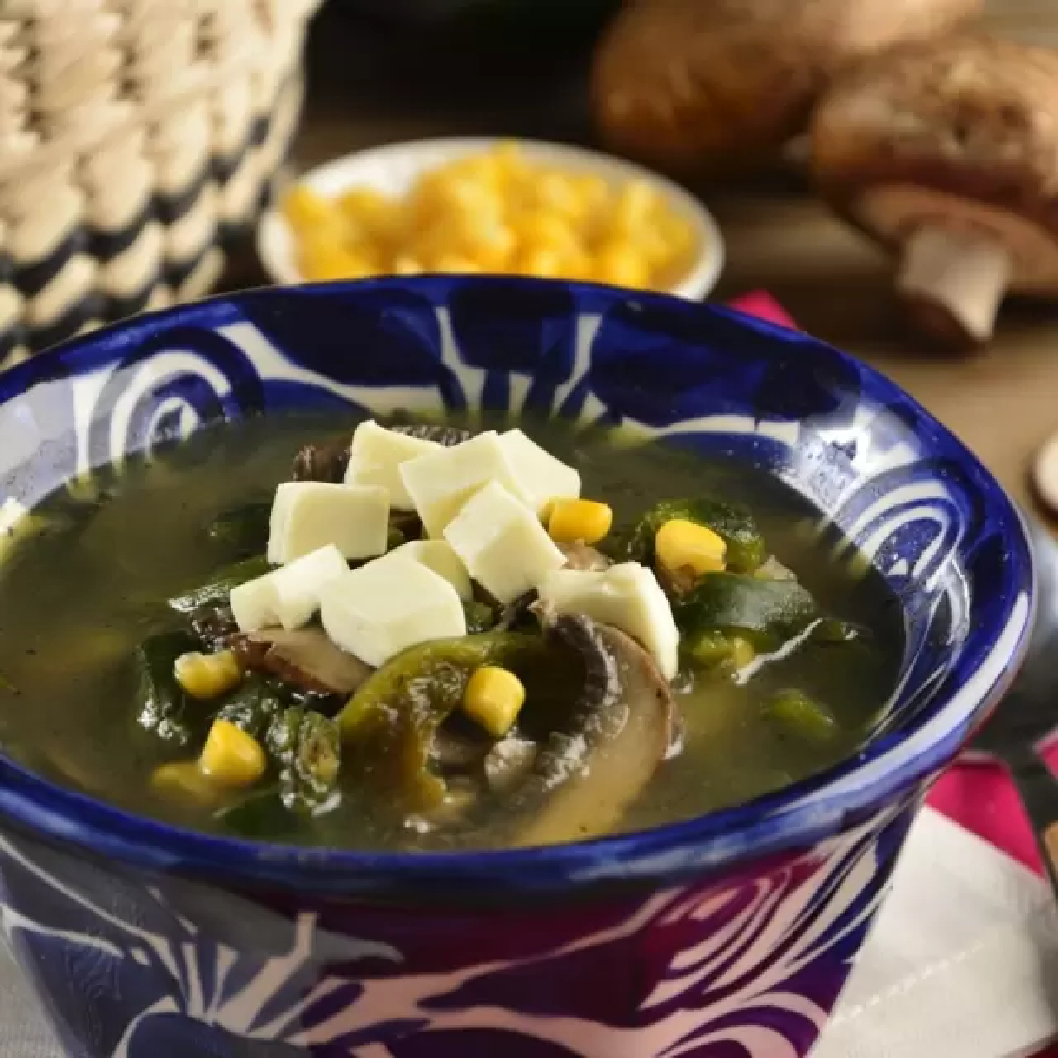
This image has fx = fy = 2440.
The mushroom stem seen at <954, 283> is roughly 22 mm across.
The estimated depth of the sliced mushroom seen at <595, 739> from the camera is 313 mm.
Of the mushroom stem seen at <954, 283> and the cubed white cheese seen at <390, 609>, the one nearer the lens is the cubed white cheese.
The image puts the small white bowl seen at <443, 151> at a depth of 533 mm.
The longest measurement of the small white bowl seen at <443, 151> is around 96 mm.
